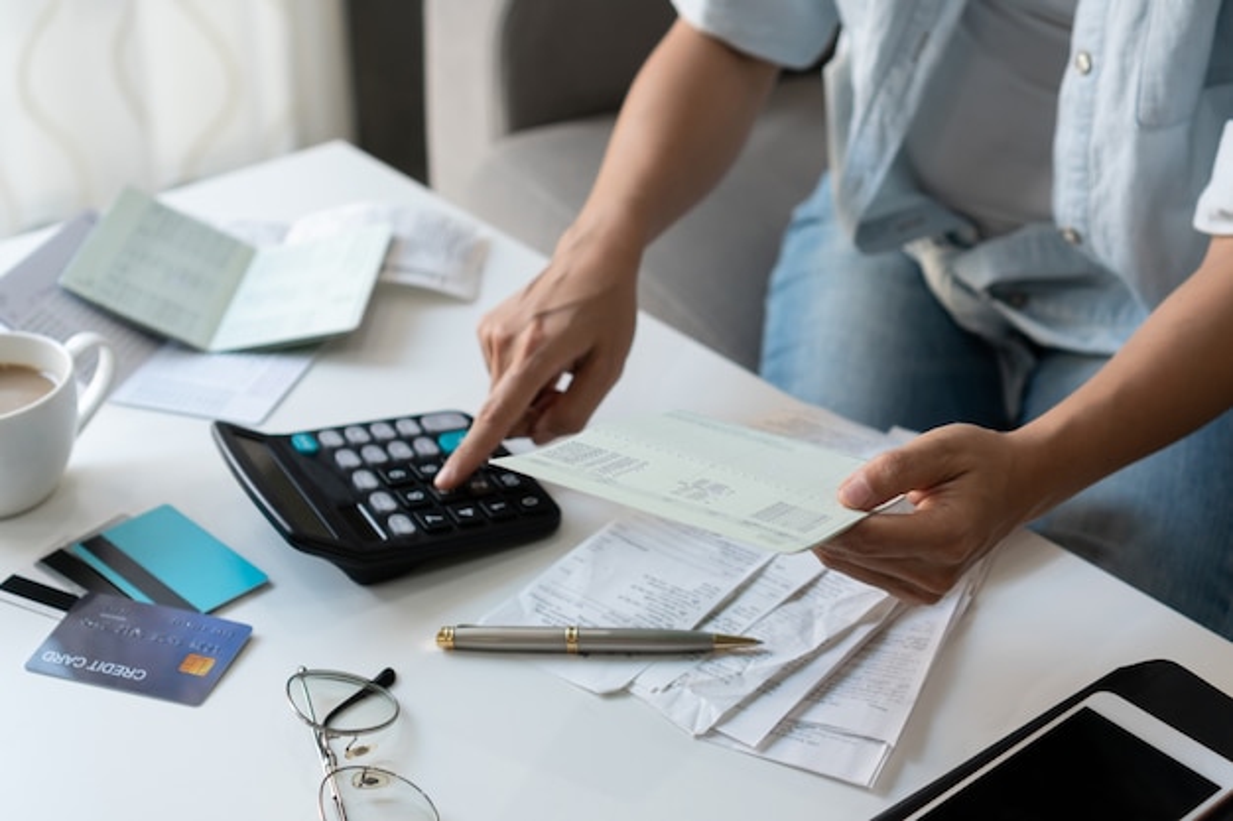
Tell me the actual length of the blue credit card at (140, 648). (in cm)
approx. 8.2 cm
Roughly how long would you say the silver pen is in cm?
approx. 13.5 cm
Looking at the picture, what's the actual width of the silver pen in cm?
approx. 1.0 cm
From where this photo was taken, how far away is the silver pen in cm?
approx. 91.1 cm
